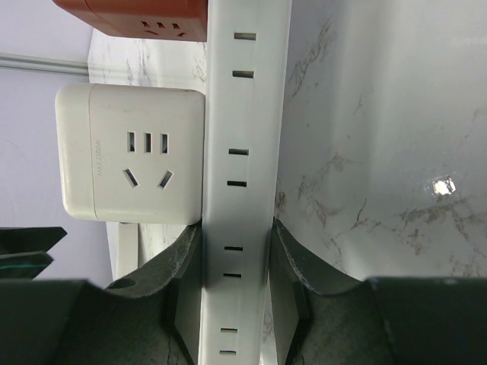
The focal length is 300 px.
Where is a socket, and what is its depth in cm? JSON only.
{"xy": [247, 115], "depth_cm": 11.2}
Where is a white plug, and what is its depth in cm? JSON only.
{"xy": [133, 152], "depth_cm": 11.6}
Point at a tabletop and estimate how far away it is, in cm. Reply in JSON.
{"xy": [380, 115], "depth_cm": 12.4}
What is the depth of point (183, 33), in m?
0.136
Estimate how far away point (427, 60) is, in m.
0.107
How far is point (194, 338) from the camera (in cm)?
10.4
